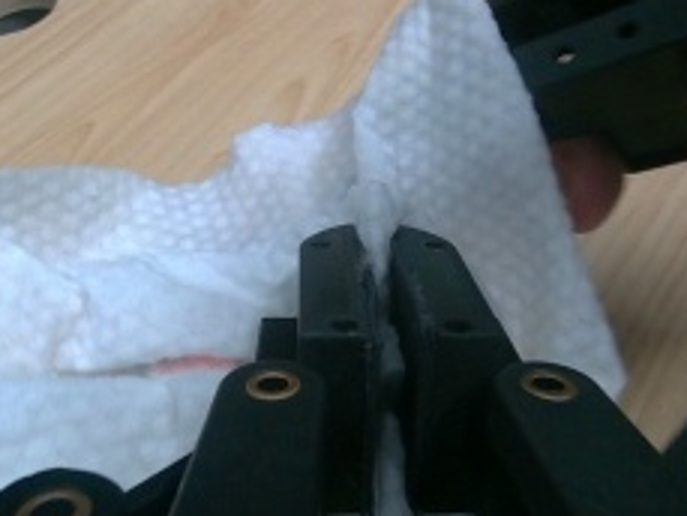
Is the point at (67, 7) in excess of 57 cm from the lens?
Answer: no
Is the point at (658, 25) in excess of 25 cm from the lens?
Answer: no
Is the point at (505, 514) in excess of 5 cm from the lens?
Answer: yes
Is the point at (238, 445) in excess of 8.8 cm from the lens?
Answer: no
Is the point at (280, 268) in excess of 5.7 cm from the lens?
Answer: yes
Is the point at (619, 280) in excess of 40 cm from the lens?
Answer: no
